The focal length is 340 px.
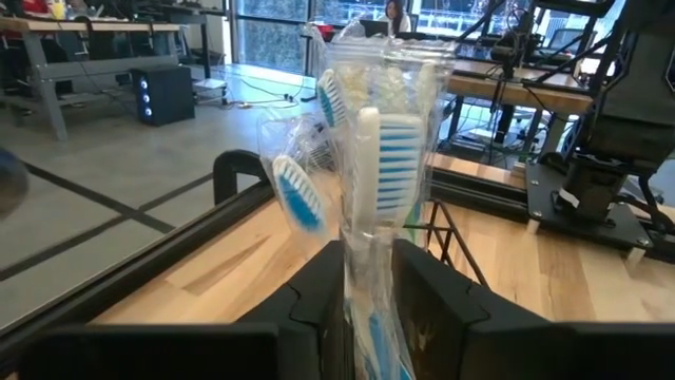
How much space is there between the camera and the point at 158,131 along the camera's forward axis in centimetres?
301.8

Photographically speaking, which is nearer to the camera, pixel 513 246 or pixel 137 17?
pixel 513 246

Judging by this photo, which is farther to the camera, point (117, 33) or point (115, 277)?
point (117, 33)

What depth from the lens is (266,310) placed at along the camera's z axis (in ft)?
0.20

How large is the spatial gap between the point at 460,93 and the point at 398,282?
162.8cm

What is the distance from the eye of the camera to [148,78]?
2907mm

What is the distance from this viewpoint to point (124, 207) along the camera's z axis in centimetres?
191.0

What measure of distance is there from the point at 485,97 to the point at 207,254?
1.48m

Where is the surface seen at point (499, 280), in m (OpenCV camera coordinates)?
(0.156, 0.085, 0.333)

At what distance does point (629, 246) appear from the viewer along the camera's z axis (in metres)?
0.38

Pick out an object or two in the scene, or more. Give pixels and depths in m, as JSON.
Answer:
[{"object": "plastic-wrapped blue-and-white toothbrush", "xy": [382, 173], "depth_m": 0.098}]

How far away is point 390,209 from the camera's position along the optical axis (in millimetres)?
101

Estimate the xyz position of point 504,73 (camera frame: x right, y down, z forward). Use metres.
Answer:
(0.723, -0.525, 1.488)

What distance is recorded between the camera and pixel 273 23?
15.805 ft

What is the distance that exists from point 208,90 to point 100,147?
4.755ft

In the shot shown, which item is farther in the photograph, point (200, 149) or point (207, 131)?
point (207, 131)

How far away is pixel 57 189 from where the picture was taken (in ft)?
6.69

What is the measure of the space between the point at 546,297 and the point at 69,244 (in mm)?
1952
